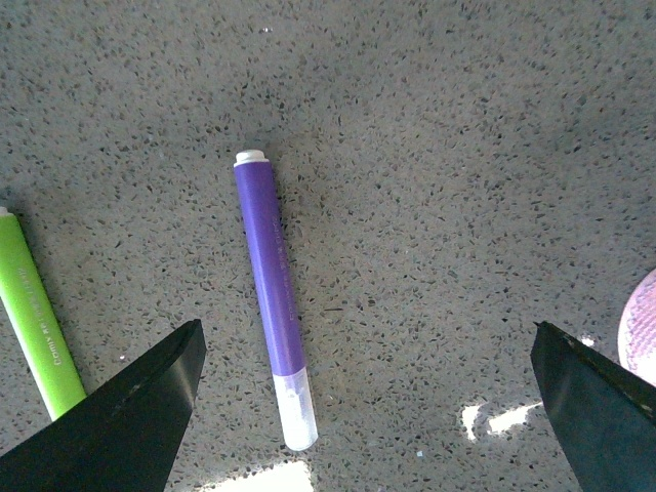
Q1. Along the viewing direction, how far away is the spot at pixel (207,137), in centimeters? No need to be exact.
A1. The depth is 18 centimeters.

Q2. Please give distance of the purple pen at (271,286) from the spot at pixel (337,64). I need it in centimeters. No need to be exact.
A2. About 10 centimeters apart.

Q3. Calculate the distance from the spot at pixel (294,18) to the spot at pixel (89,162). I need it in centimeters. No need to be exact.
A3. About 11 centimeters, straight-line.

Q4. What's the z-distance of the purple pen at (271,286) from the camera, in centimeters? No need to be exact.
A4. 17 centimeters from the camera.

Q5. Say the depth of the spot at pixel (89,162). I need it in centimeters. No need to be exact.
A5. The spot at pixel (89,162) sits about 18 centimeters away.

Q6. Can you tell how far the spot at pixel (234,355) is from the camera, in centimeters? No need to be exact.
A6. 19 centimeters from the camera.

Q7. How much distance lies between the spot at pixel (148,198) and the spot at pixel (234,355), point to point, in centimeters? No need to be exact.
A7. ~8 centimeters

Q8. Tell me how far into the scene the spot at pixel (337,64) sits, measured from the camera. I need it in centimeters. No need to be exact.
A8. Somewhere near 17 centimeters.

